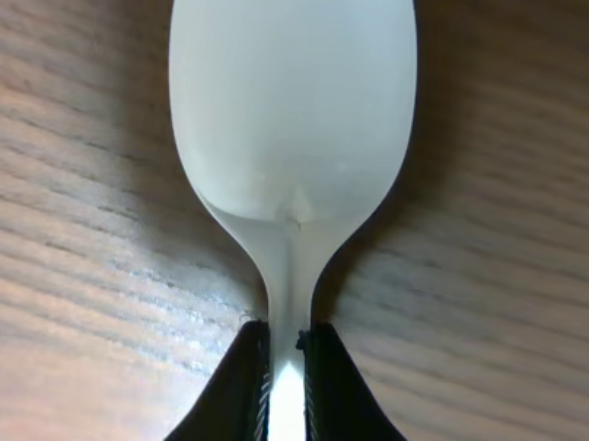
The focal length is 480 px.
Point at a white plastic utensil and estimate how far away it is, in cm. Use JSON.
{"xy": [293, 63], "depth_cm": 7.2}
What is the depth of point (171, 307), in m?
0.100
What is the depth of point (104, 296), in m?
0.100
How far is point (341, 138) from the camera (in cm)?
7.7
